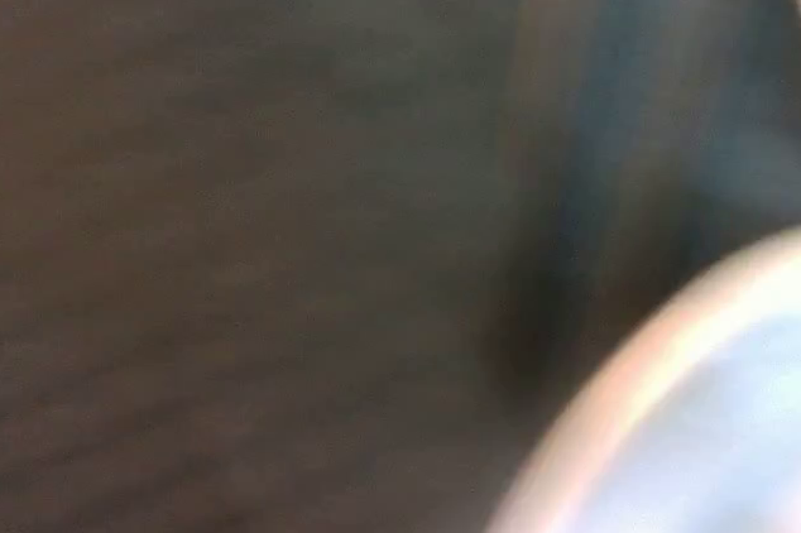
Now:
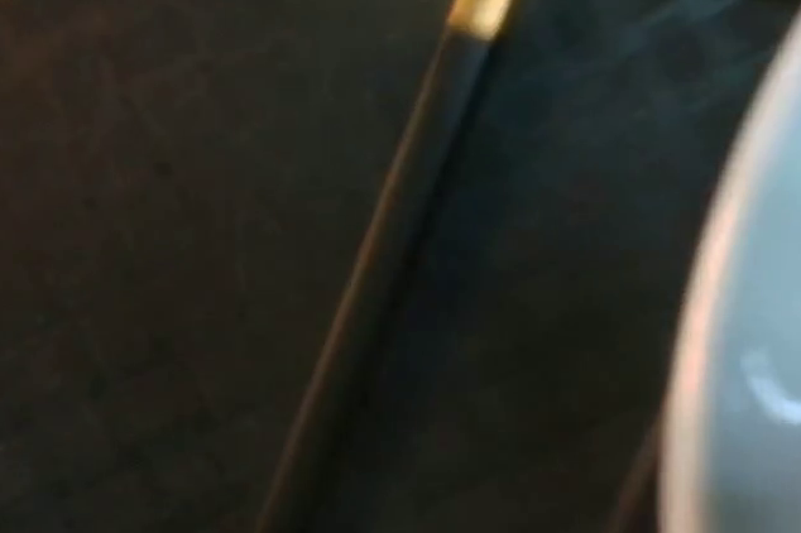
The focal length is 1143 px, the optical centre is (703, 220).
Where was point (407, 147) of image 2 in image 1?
out of view
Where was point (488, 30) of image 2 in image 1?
out of view
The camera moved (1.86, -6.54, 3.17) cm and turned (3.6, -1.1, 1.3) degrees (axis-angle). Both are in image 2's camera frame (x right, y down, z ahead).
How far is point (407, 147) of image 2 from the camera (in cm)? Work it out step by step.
Same point in image 1: out of view, so can't triangulate
Depth by eye: about 15.2 cm
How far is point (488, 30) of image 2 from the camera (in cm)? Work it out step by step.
Same point in image 1: out of view, so can't triangulate
Depth by eye: about 15.1 cm
